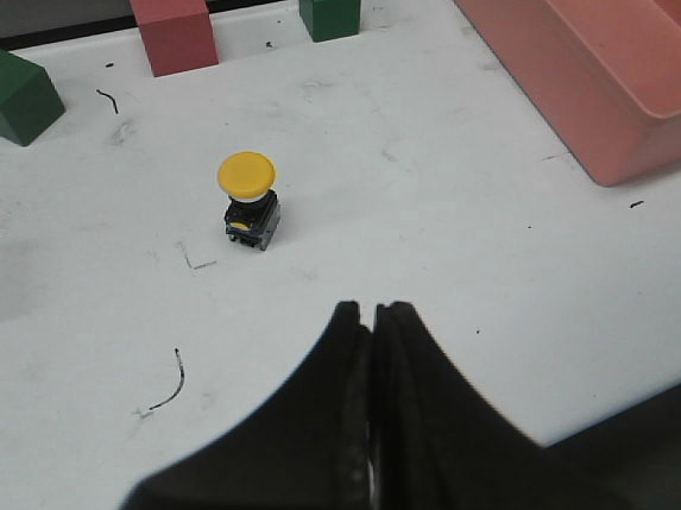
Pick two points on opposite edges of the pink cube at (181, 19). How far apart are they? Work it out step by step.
Real size ≈ 5.7 cm
Opposite edges: (139, 29), (208, 14)
Size in the image = sqrt((208 - 139)^2 + (29 - 14)^2) = 71 px
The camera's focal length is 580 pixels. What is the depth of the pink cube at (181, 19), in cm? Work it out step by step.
Depth = focal length * real size / size in the image = 580 * 5.7 / 71 = 46.6 cm
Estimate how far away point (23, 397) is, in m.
0.373
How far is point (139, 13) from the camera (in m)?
0.490
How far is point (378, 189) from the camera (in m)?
0.489
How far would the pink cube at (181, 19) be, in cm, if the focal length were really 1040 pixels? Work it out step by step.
Depth = focal length * real size / size in the image = 1040 * 5.7 / 71 = 83.5 cm
